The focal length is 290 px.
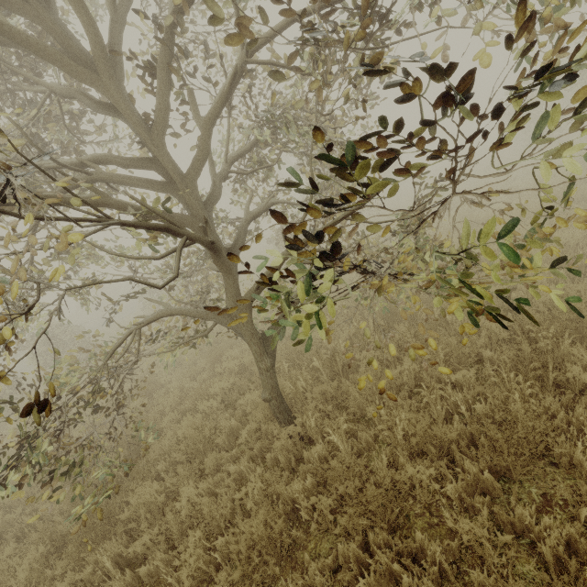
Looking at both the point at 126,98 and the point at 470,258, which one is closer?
the point at 470,258

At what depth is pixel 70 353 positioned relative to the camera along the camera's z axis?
14.4 m

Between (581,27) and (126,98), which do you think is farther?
(126,98)

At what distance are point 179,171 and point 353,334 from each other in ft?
17.1

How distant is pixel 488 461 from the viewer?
322 centimetres

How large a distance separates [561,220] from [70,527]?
7448mm

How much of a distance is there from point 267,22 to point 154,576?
610 centimetres

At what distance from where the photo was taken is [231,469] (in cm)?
469

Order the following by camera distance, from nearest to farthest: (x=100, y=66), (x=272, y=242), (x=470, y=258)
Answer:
(x=470, y=258), (x=100, y=66), (x=272, y=242)

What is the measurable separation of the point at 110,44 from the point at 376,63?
10.8ft

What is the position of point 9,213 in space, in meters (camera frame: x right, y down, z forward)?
(-1.61, -0.45, 1.66)

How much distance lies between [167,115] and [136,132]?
0.49m

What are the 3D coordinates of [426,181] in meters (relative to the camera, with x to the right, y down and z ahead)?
(11.74, -9.89, 25.83)

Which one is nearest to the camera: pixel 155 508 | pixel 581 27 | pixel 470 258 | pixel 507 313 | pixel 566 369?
pixel 470 258

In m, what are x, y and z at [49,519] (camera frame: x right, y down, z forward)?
(-4.50, 4.18, 5.43)

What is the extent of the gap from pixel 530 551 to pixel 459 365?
7.88ft

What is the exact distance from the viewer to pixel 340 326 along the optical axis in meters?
7.30

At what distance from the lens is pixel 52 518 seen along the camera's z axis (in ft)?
17.9

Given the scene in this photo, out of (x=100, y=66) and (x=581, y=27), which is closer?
(x=581, y=27)

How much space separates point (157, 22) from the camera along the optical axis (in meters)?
2.87

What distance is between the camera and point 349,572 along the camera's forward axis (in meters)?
2.86

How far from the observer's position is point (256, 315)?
1000 cm

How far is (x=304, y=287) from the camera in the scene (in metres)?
1.59
